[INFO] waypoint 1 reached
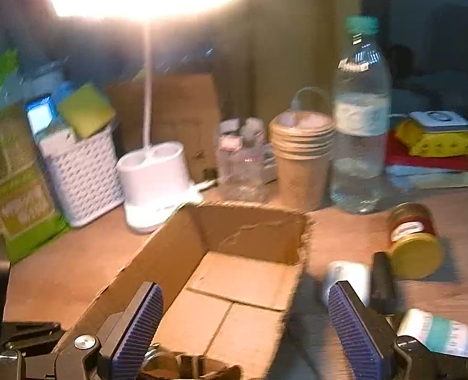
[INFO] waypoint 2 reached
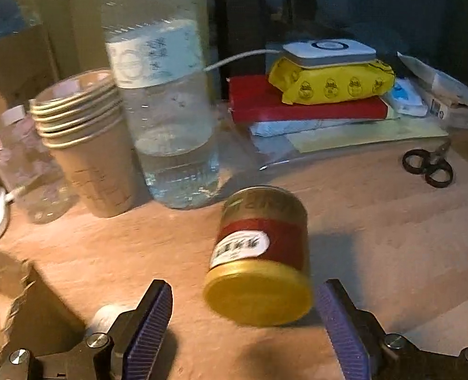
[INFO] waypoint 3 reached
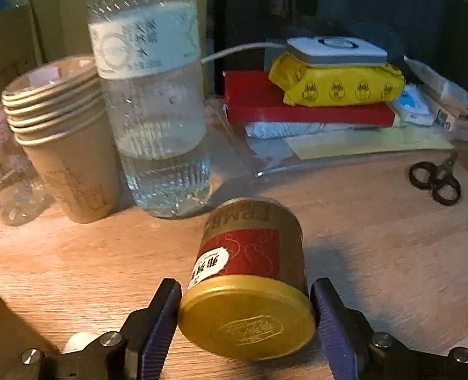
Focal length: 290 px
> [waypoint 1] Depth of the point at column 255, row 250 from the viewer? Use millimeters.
281
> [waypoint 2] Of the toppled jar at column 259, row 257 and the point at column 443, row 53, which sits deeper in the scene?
point at column 443, row 53
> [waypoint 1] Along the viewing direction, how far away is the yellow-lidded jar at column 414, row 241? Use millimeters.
220
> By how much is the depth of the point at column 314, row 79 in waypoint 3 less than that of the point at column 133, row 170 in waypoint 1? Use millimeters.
108
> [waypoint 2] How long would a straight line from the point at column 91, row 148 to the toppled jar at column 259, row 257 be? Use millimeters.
144
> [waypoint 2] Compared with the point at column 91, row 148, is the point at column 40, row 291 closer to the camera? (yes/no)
Yes
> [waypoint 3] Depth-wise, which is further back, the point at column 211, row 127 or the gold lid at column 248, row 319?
point at column 211, row 127
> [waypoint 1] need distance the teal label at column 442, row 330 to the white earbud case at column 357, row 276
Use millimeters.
96
